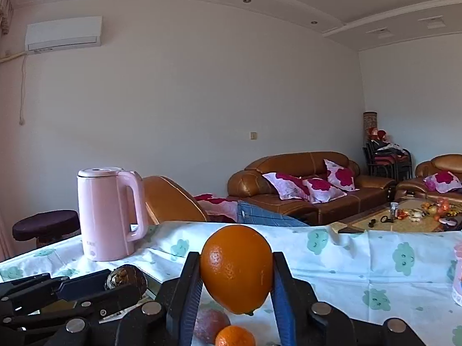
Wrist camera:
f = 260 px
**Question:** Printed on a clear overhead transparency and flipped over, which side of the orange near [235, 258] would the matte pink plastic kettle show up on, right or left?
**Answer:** right

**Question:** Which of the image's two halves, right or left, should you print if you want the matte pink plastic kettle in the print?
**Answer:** left

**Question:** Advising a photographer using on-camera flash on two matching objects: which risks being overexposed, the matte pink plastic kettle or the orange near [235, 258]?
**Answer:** the orange

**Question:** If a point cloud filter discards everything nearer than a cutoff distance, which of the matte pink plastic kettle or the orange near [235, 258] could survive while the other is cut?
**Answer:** the matte pink plastic kettle

